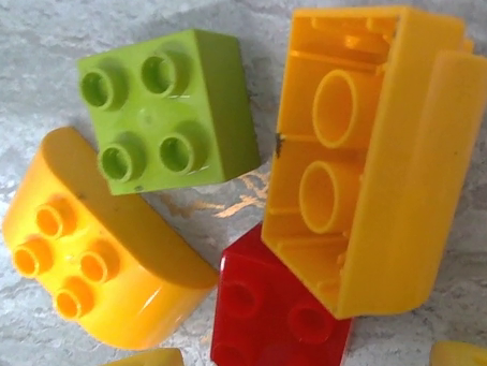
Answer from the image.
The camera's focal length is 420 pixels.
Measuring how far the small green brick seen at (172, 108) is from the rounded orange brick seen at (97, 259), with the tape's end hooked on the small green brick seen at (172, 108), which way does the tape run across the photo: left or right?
left

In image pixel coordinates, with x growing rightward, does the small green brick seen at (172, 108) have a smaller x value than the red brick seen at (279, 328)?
yes

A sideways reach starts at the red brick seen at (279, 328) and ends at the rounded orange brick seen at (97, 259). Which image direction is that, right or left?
left

